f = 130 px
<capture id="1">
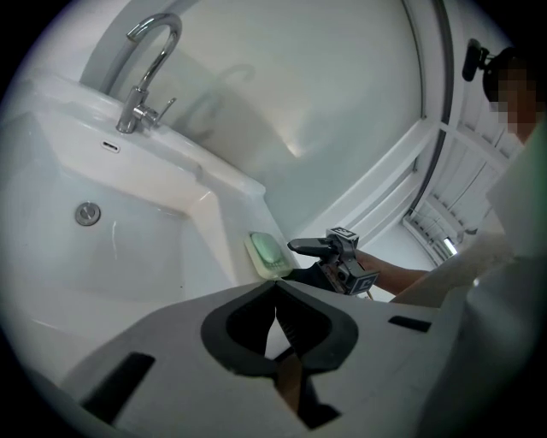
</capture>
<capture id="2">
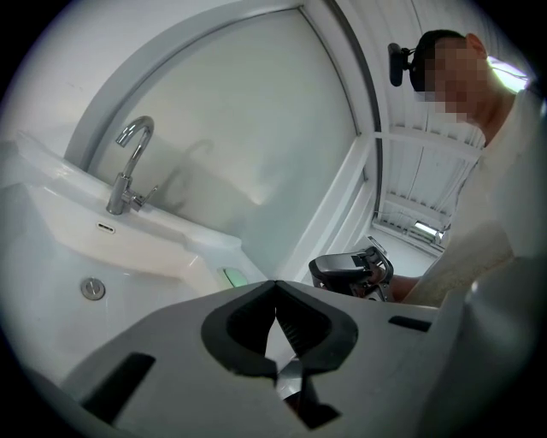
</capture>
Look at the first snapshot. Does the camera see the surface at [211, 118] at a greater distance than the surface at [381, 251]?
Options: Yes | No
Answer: No
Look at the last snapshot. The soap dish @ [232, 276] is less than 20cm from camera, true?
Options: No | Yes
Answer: No
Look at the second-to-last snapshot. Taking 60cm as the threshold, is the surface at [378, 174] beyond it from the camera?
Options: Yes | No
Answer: Yes
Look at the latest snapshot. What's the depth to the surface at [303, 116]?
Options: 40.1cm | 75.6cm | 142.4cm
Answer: 75.6cm
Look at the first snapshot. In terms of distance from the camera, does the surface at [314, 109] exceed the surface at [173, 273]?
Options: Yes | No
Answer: Yes
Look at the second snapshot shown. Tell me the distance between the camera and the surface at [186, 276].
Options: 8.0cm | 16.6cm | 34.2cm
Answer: 34.2cm
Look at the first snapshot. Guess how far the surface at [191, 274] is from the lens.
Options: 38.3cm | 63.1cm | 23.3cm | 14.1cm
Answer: 23.3cm
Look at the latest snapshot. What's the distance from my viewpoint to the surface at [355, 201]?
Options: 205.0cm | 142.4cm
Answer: 205.0cm
